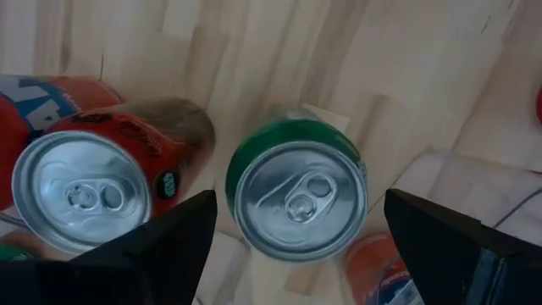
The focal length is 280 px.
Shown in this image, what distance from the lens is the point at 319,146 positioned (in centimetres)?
10.6

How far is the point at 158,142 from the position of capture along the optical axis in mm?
123

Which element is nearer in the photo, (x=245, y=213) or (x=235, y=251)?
(x=245, y=213)

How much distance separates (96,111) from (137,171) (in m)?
0.038

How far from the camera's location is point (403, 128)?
229 mm

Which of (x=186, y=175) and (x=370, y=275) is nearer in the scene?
(x=186, y=175)

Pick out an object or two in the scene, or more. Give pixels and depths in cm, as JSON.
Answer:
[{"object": "green can", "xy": [295, 194], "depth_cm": 11.0}, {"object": "red can", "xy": [93, 186], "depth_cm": 10.8}]

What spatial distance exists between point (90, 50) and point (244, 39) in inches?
4.69

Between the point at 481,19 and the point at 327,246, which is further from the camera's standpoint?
the point at 481,19

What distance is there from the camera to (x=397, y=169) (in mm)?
239

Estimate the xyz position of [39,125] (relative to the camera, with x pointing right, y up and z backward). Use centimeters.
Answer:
(-11.3, 1.4, -13.1)

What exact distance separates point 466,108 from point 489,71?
0.106 ft

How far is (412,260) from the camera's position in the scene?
0.088 m

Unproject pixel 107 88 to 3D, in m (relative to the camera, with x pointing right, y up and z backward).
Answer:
(-0.126, 0.050, -0.206)

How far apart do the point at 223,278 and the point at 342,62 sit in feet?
0.733

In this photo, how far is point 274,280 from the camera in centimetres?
26.7

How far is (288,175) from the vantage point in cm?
10.8

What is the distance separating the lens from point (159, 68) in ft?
0.700
